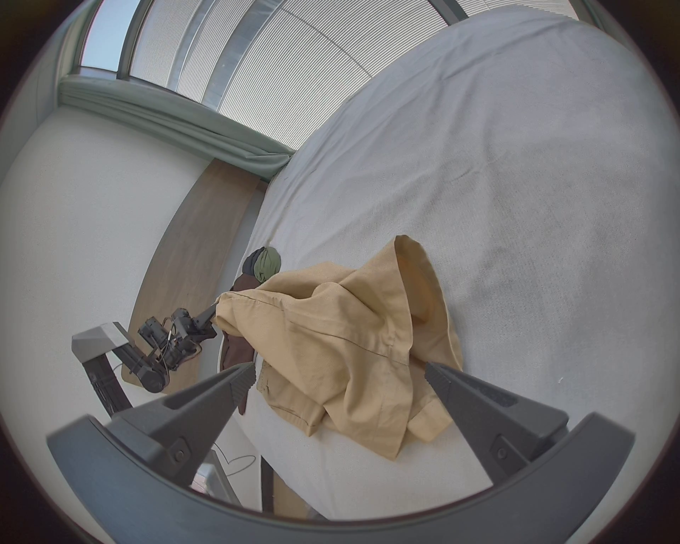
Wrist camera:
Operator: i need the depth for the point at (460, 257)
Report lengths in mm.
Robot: 154
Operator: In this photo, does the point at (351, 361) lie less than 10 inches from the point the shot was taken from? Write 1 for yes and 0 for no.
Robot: 1
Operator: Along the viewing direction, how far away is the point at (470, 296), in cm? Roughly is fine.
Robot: 14
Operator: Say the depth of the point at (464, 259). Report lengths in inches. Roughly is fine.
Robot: 6
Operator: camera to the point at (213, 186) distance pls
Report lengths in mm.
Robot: 1006
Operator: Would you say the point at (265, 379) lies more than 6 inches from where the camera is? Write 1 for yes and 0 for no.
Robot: 1
